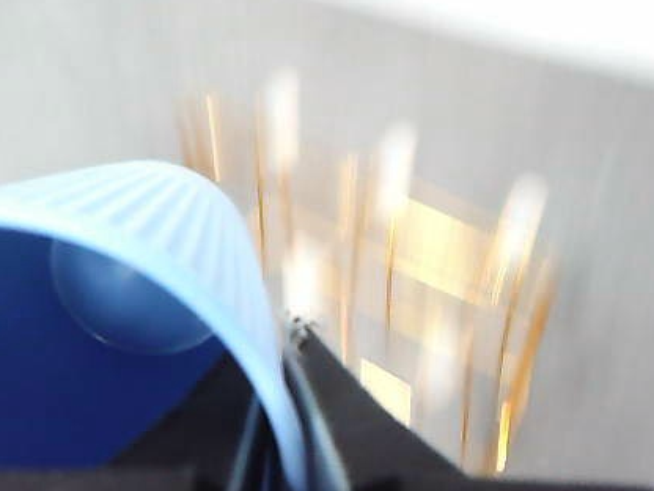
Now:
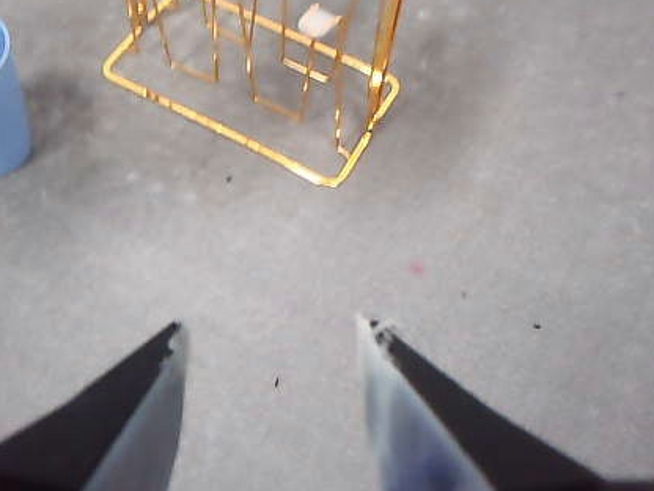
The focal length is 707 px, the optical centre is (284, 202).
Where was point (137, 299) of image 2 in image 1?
out of view
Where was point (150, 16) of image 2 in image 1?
hidden
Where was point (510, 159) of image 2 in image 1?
out of view
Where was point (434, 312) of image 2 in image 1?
out of view
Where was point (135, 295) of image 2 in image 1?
out of view
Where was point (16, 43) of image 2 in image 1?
hidden
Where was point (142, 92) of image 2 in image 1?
hidden
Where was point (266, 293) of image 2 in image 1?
out of view
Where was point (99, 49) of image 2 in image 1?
hidden
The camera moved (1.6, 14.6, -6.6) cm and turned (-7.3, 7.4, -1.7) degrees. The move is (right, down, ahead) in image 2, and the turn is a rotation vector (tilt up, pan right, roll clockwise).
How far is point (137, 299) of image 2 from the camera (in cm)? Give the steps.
Same point in image 1: out of view, so can't triangulate
Depth by eye ≈ 49.0 cm
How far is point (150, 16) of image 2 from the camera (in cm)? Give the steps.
Same point in image 1: hidden, so can't triangulate
Depth by eye ≈ 63.5 cm
